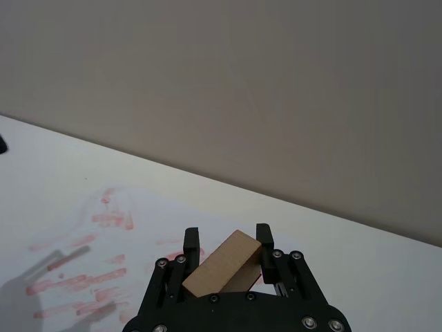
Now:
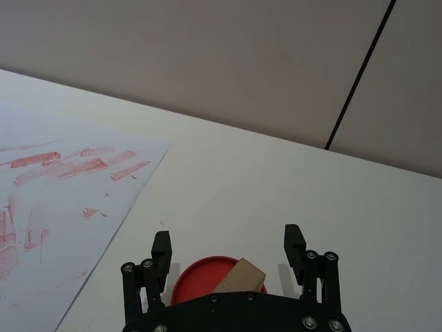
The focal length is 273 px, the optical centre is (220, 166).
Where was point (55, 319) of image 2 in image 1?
out of view
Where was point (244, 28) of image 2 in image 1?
[379, 140]
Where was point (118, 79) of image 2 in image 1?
[240, 171]
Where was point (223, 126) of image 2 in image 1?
[347, 224]
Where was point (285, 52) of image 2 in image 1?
[424, 162]
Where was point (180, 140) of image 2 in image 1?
[307, 238]
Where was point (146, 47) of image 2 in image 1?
[273, 148]
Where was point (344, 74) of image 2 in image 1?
out of view
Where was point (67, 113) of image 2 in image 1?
[200, 205]
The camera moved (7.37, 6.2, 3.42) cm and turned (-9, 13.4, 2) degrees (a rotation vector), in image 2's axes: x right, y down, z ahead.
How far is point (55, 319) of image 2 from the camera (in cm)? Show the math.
In image 1: out of view, so can't triangulate
Depth by eye ≈ 17.5 cm
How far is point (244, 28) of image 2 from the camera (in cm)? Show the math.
In image 1: (379, 140)
Lens distortion: small
Corrected for the turn = (379, 140) rotated by (9, -13.4, -2) degrees = (304, 96)
Disparity in y = 96 - 28 = 68 px
Pixels from centre = 96 - 166 = -70 px
Depth = (focal length × move down - pixels from centre × move ahead) / disparity = (273 × 6.2 - (-70) × 3.42) / 68 = (1692.6 - (-239.4)) / 68 = 1932 / 68 = 28.4 cm
